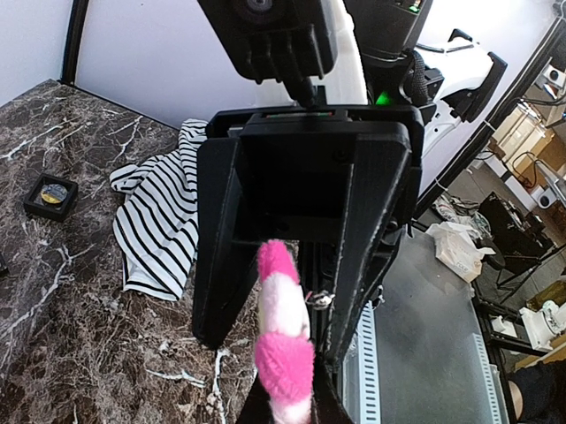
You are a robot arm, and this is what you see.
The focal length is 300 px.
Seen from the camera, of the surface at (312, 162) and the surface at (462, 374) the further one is the surface at (462, 374).
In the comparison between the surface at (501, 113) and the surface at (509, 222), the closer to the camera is the surface at (501, 113).
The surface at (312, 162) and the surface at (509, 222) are 383.3 centimetres apart.
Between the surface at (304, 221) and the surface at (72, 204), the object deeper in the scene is the surface at (72, 204).
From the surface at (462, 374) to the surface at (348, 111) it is 64.2 centimetres.
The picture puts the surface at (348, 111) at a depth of 12.4 centimetres.
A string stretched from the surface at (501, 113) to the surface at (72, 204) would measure 88.2 centimetres.
